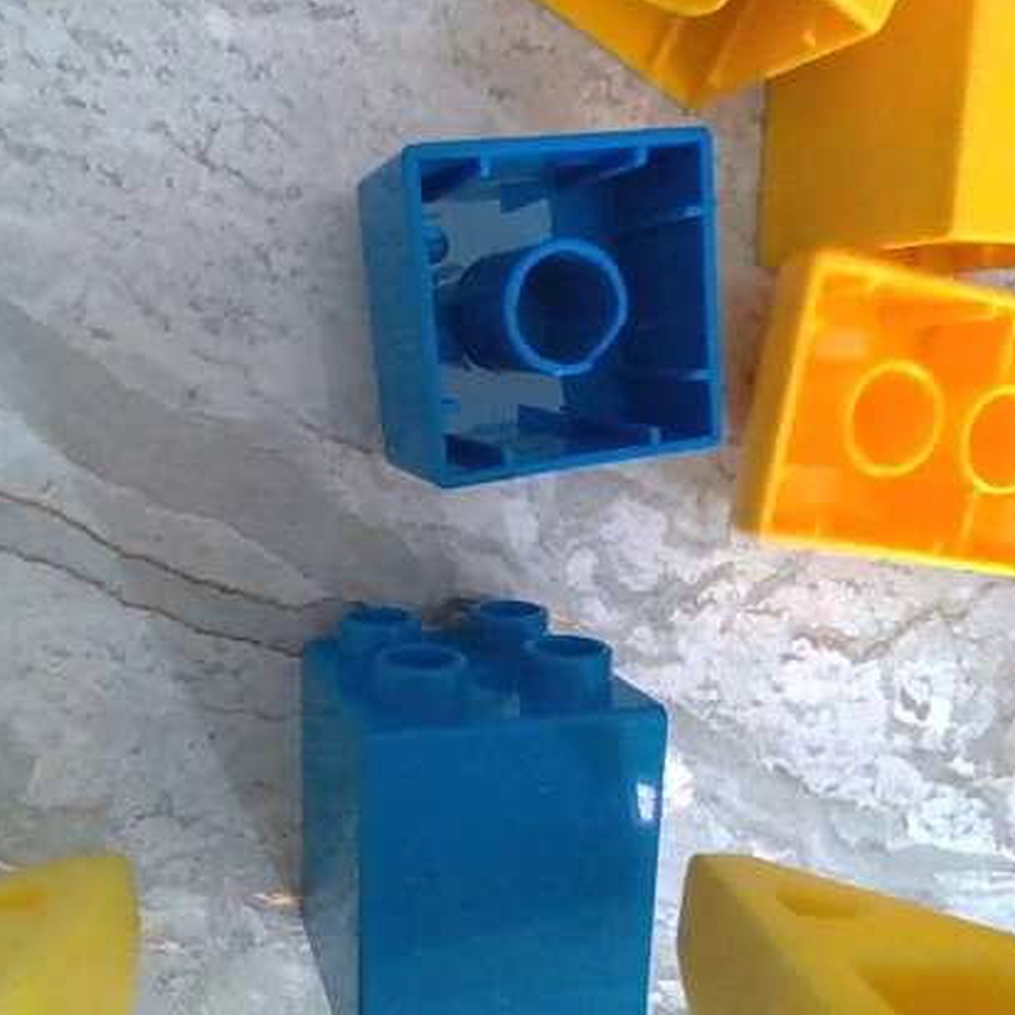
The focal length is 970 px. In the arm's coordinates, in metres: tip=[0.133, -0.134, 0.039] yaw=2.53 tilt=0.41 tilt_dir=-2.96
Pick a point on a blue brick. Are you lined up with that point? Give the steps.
Blue brick: pixel (484, 762)
Spot straight below the gripper: (403, 900)
Gap right in the picture ≈ 0.007 m
Gap up in the picture ≈ 0.014 m
Picture right, in the arm's axes = (cos(yaw), sin(yaw)) = (cos(2.53), sin(2.53)) = (-0.819, 0.574)
Picture up, in the arm's axes = (-sin(yaw), cos(yaw)) = (-0.574, -0.819)
Move = gap right × picture right + gap up × picture up = 0.007 × (-0.819, 0.574) + 0.014 × (-0.574, -0.819) = (-0.014, -0.007) m
Target = tip + move = (0.133, -0.134) + (-0.014, -0.007) = (0.119, -0.141) m
Distance to move = √((-0.014)² + (-0.007)²) = 0.016 m
Lined up (within 0.02 m)? 0.016 < 0.02, so yes
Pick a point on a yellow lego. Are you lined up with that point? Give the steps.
Yellow lego: pixel (991, 134)
Spot straight below the gripper: (403, 900)
Gap right in the picture ≈ 0.060 m
Gap up in the picture ≈ 0.074 m
Picture right, in the arm's axes = (cos(yaw), sin(yaw)) = (cos(2.53), sin(2.53)) = (-0.819, 0.574)
Picture up, in the arm's axes = (-sin(yaw), cos(yaw)) = (-0.574, -0.819)
Move = gap right × picture right + gap up × picture up = 0.060 × (-0.819, 0.574) + 0.074 × (-0.574, -0.819) = (-0.092, -0.026) m
Target = tip + move = (0.133, -0.134) + (-0.092, -0.026) = (0.041, -0.160) m
Distance to move = √((-0.092)² + (-0.026)²) = 0.096 m
Lined up (within 0.02 m)? 0.096 ≥ 0.02, so no
